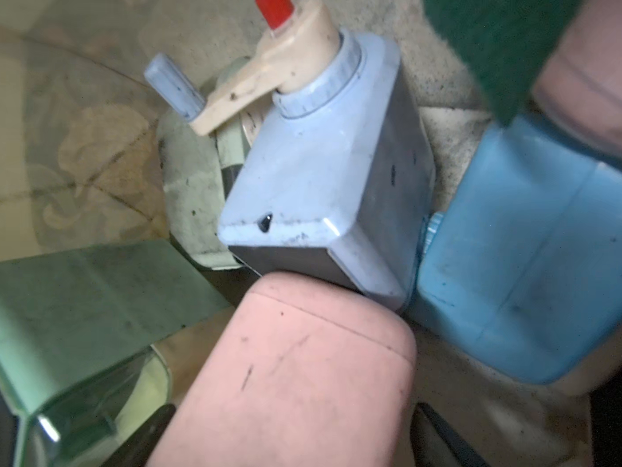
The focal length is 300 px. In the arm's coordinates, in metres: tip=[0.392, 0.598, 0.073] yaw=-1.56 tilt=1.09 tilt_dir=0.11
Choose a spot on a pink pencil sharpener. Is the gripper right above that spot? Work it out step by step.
Pink pencil sharpener: pixel (283, 368)
Spot straight below the gripper: (299, 430)
Offset right in the image ≈ 0.002 m
Offset up in the image ≈ 0.008 m
Image right, in the arm's axes = (cos(yaw), sin(yaw)) = (cos(-1.56), sin(-1.56)) = (0.011, -1.000)
Image up, in the arm's axes = (-sin(yaw), cos(yaw)) = (1.000, 0.011)
Move = offset right · image right + offset up · image up = 0.002 · (0.011, -1.000) + 0.008 · (1.000, 0.011) = (0.008, -0.002) m
Goal = tip + move = (0.392, 0.598) + (0.008, -0.002) = (0.400, 0.596) m
Distance to move = √(0.008² + (-0.002)²) = 0.008 m
Lined up (within 0.02 m)? 0.008 < 0.02, so yes
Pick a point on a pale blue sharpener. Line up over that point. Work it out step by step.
Pale blue sharpener: pixel (320, 184)
Spot straight below the gripper: (299, 430)
Offset right in the image ≈ 0.014 m
Offset up in the image ≈ 0.050 m
Image right, in the arm's axes = (cos(yaw), sin(yaw)) = (cos(-1.56), sin(-1.56)) = (0.011, -1.000)
Image up, in the arm's axes = (-sin(yaw), cos(yaw)) = (1.000, 0.011)
Move = offset right · image right + offset up · image up = 0.014 · (0.011, -1.000) + 0.050 · (1.000, 0.011) = (0.050, -0.013) m
Goal = tip + move = (0.392, 0.598) + (0.050, -0.013) = (0.442, 0.585) m
Distance to move = √(0.050² + (-0.013)²) = 0.052 m
Lined up already (within 0.02 m)? 0.052 ≥ 0.02, so no
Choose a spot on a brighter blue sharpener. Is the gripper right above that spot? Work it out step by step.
Brighter blue sharpener: pixel (523, 286)
Spot straight below the gripper: (299, 430)
Offset right in the image ≈ 0.073 m
Offset up in the image ≈ 0.035 m
Image right, in the arm's axes = (cos(yaw), sin(yaw)) = (cos(-1.56), sin(-1.56)) = (0.011, -1.000)
Image up, in the arm's axes = (-sin(yaw), cos(yaw)) = (1.000, 0.011)
Move = offset right · image right + offset up · image up = 0.073 · (0.011, -1.000) + 0.035 · (1.000, 0.011) = (0.036, -0.073) m
Goal = tip + move = (0.392, 0.598) + (0.036, -0.073) = (0.428, 0.525) m
Distance to move = √(0.036² + (-0.073)²) = 0.081 m
Lined up (within 0.02 m)? 0.081 ≥ 0.02, so no
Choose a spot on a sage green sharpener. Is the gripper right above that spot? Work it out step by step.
Sage green sharpener: pixel (62, 323)
Spot straight below the gripper: (299, 430)
Offset right in the image ≈ -0.063 m
Offset up in the image ≈ 0.022 m
Image right, in the arm's axes = (cos(yaw), sin(yaw)) = (cos(-1.56), sin(-1.56)) = (0.011, -1.000)
Image up, in the arm's axes = (-sin(yaw), cos(yaw)) = (1.000, 0.011)
Move = offset right · image right + offset up · image up = -0.063 · (0.011, -1.000) + 0.022 · (1.000, 0.011) = (0.021, 0.063) m
Goal = tip + move = (0.392, 0.598) + (0.021, 0.063) = (0.413, 0.661) m
Distance to move = √(0.021² + 0.063²) = 0.066 m
Lined up (within 0.02 m)? 0.066 ≥ 0.02, so no
